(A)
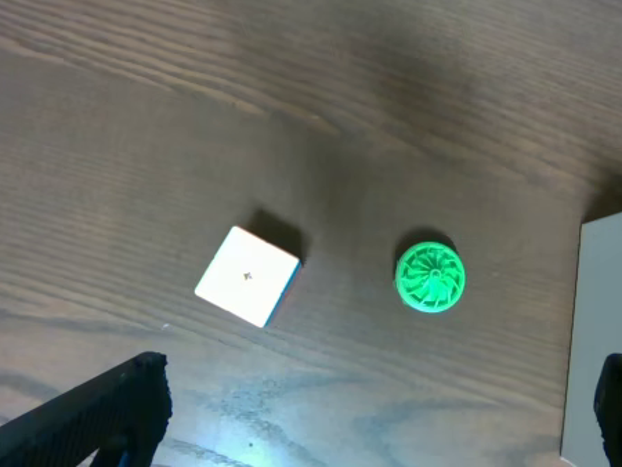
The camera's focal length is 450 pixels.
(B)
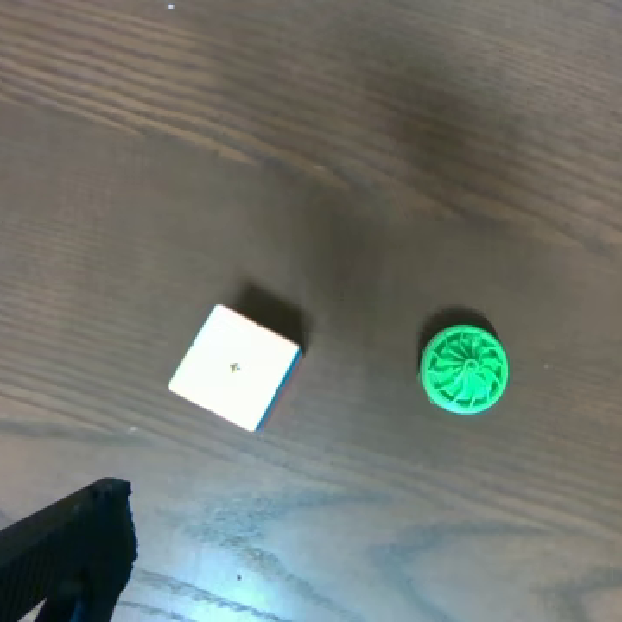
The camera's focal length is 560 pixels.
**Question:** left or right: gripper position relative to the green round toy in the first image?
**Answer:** Left.

